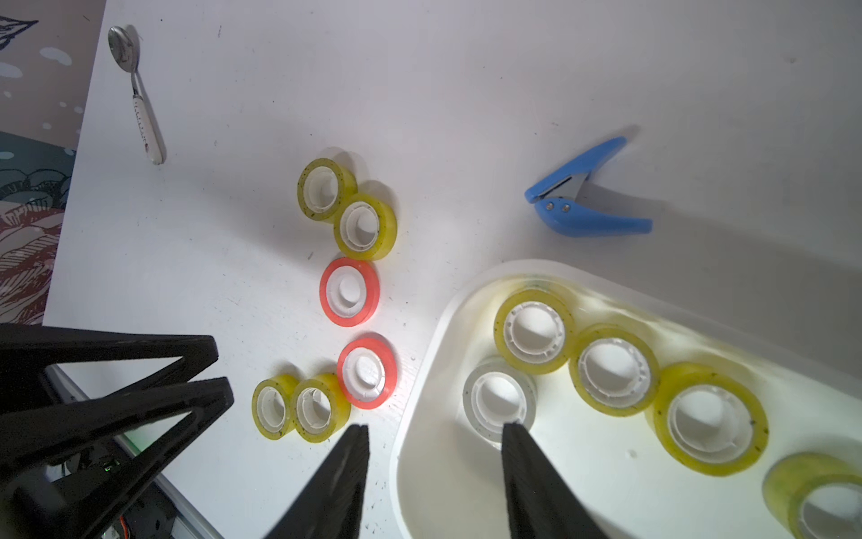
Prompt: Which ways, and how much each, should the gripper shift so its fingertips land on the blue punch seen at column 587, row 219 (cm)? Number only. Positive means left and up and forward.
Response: [-8.9, 3.3, 10.5]

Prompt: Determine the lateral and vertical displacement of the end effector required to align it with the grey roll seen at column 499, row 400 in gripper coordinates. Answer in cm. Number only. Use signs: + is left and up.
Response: [-4.6, -8.3]

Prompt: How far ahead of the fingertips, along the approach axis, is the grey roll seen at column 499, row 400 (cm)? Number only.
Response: 8.7

